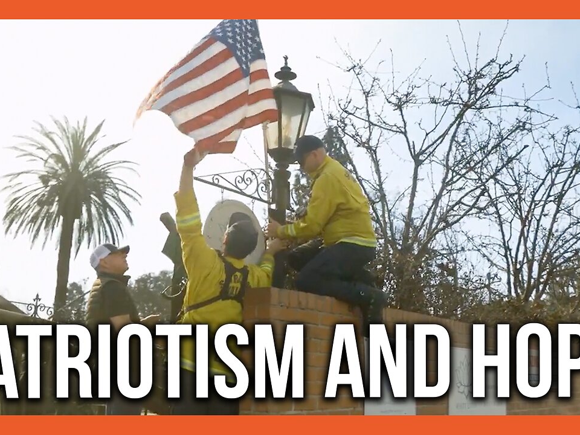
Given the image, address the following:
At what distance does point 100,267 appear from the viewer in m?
6.05

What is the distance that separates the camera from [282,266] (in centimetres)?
586

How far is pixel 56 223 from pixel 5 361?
898 inches

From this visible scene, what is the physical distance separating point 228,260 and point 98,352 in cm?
127

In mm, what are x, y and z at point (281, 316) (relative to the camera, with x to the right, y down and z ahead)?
(-53, 642, 5168)

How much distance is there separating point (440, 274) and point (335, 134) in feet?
12.1

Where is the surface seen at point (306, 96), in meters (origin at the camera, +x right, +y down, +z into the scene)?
(0.15, -1.11, 7.30)

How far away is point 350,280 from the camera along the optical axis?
575 centimetres

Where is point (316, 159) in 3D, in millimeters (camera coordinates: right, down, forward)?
(185, -406, 5587)

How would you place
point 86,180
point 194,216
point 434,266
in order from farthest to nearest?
point 86,180 → point 434,266 → point 194,216

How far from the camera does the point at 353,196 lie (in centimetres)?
554

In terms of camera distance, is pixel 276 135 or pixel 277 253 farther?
pixel 276 135

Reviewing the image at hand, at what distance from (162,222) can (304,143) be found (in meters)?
1.18

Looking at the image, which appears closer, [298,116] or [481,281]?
[298,116]

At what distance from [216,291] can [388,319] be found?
1671 mm

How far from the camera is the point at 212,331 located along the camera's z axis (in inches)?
197

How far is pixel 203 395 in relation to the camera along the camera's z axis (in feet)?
16.4

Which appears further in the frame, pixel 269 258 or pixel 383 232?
pixel 383 232

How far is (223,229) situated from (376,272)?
12.3 feet

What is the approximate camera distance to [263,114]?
7448 millimetres

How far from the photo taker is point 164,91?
22.9 feet

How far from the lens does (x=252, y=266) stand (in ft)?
17.5

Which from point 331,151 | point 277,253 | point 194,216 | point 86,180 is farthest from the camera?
point 86,180
